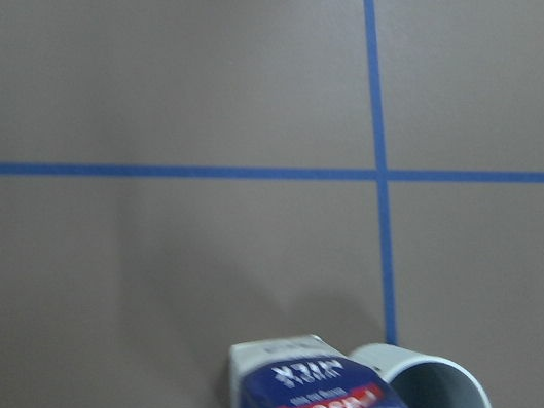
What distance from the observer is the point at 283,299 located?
412 millimetres

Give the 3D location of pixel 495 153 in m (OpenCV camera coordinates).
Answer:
(0.207, -0.047, 0.449)

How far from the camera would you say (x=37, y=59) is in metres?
0.435

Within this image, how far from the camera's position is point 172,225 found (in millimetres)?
417

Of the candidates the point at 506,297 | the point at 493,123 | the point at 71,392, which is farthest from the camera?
the point at 493,123

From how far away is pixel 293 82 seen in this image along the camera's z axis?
1.468ft

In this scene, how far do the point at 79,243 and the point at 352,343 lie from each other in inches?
9.81

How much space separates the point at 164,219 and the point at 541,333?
345 mm

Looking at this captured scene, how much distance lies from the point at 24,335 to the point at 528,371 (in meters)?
0.429

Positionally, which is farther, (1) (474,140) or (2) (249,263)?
(1) (474,140)

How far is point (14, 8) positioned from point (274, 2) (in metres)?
0.243

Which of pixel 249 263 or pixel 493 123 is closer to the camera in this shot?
pixel 249 263

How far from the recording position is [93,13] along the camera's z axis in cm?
44.6

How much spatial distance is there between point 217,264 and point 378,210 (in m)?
0.152

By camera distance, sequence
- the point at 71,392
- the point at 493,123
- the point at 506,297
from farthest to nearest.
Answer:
the point at 493,123, the point at 506,297, the point at 71,392

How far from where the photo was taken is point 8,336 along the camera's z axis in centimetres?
39.1

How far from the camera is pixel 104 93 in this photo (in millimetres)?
433

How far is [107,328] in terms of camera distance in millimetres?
398

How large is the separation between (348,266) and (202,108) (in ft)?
0.637

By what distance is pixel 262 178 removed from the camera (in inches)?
16.92

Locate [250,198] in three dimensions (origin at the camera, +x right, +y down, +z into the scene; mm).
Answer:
(-19, -5, 426)

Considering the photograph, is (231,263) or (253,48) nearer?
(231,263)

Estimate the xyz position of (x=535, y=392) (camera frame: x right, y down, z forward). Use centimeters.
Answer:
(22.6, 16.2, 41.2)
